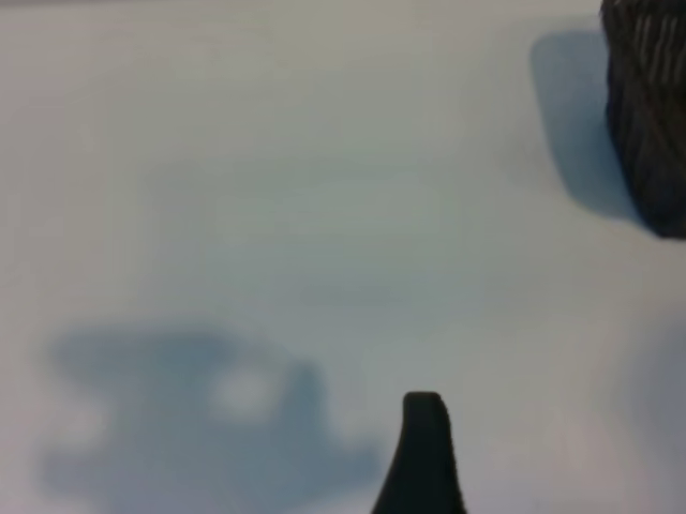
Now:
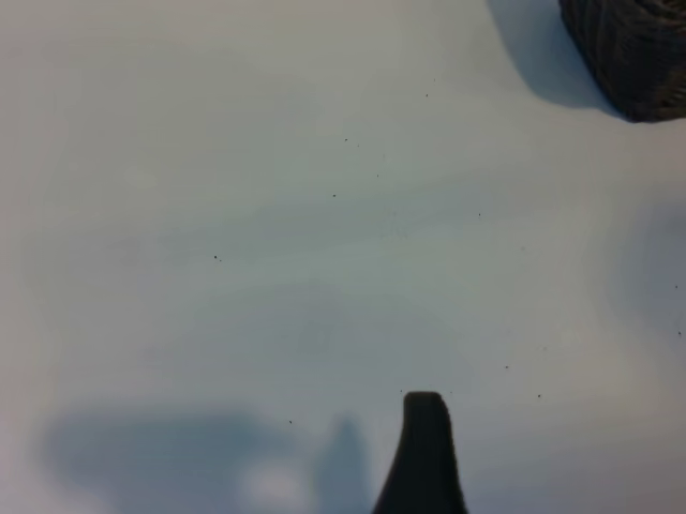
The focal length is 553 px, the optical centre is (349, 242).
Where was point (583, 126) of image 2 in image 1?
[613, 239]
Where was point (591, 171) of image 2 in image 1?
[614, 286]
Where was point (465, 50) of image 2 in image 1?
[511, 148]
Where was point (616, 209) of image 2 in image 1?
[633, 327]
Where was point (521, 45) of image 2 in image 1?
[565, 147]
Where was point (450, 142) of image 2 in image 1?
[485, 242]
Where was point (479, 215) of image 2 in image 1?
[503, 319]
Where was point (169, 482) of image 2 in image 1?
out of view
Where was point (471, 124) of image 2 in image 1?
[506, 225]
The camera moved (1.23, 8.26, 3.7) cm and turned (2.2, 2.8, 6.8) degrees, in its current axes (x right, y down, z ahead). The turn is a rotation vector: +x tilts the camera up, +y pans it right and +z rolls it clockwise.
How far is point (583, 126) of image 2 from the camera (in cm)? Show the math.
In image 1: (613, 239)
Lens distortion: small
With the camera's turn undone = (613, 239) rotated by (-2.2, -2.8, -6.8) degrees = (580, 231)
Shift in y = 231 - 126 = 105 px
Pixels from centre = 231 - 242 = -11 px
Depth = (focal length × move down - pixels from centre × move ahead) / shift = (553 × 8.26 - (-11) × 3.7) / 105 = (4567.78 - (-40.7)) / 105 = 4608.48 / 105 = 43.9 cm
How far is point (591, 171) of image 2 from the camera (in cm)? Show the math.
In image 1: (614, 286)
Lens distortion: small
With the camera's turn undone = (614, 286) rotated by (-2.2, -2.8, -6.8) degrees = (587, 277)
Shift in y = 277 - 171 = 106 px
Pixels from centre = 277 - 242 = 35 px
Depth = (focal length × move down - pixels from centre × move ahead) / shift = (553 × 8.26 - 35 × 3.7) / 106 = (4567.78 - 129.5) / 106 = 4438.28 / 106 = 41.9 cm
